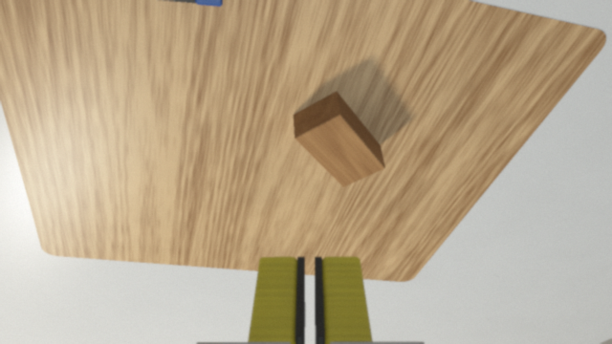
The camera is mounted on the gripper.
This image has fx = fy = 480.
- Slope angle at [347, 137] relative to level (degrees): 0
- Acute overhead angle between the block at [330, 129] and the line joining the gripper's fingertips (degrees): 57
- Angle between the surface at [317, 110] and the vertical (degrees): 0
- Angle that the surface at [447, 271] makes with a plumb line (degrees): 90
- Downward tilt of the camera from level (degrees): 41
